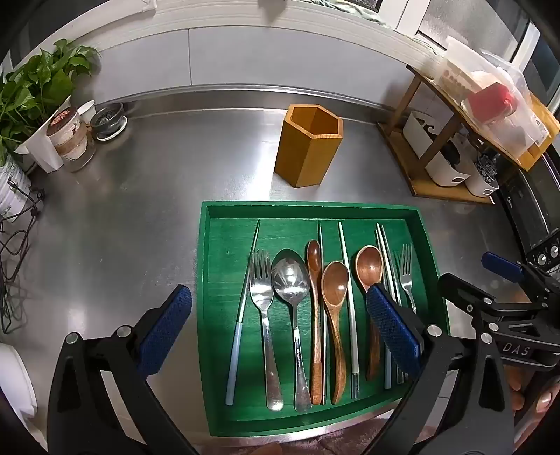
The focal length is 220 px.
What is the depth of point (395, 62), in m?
0.32
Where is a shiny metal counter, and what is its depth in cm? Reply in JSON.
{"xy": [123, 217], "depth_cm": 25.3}
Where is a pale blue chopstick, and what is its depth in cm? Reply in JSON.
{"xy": [240, 315], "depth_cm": 21.6}
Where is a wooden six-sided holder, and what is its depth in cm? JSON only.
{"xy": [308, 147], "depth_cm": 25.0}
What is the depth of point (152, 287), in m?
0.22
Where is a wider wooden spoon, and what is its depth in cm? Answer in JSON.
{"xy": [336, 308], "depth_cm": 22.7}
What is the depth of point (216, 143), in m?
0.34
